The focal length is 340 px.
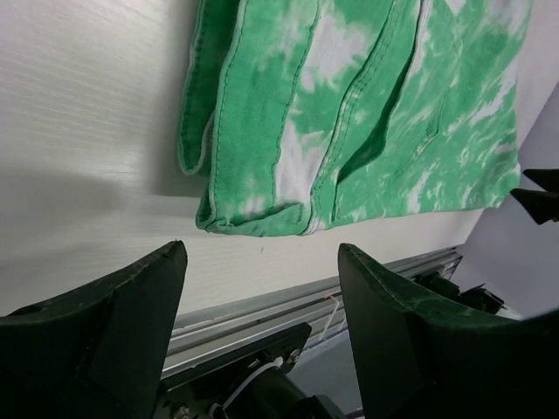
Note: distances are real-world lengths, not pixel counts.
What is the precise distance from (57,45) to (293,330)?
1.076ft

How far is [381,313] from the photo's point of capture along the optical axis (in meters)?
0.09

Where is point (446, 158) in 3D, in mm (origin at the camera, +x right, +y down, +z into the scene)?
(221, -69, 432)

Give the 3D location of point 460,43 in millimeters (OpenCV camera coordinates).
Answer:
(148, -134, 267)

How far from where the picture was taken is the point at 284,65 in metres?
0.15

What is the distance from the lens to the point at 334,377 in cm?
61.2

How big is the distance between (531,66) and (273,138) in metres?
0.61

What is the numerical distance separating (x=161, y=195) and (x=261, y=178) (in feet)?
0.17

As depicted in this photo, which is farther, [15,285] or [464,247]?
[464,247]

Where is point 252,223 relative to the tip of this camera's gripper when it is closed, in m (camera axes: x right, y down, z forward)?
(-0.004, -0.011, 0.017)

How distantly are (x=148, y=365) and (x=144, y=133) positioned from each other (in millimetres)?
95

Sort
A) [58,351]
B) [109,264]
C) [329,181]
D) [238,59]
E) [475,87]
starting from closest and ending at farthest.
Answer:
[58,351] < [238,59] < [109,264] < [329,181] < [475,87]

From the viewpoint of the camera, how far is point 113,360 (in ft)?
0.28

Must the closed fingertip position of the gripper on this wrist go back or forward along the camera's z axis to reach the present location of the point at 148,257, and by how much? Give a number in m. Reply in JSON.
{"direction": "back", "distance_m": 0.027}

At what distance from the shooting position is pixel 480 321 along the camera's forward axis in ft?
0.21

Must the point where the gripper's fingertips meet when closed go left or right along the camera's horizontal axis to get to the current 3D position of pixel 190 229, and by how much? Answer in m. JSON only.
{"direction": "left", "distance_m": 0.042}

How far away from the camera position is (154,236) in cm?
18.2

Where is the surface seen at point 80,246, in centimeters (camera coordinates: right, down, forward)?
(-8.8, 1.5, 15.5)

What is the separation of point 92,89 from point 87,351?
0.322 feet

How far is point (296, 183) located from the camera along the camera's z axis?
0.616ft

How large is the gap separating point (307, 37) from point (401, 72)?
8.2 cm

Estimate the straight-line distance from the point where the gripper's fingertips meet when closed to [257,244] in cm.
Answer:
10.2

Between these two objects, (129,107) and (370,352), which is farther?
(129,107)

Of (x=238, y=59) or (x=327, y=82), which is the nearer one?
(x=238, y=59)

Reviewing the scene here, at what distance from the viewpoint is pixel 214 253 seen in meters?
0.22

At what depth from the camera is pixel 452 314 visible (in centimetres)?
7.2

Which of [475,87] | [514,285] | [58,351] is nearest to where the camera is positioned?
[58,351]
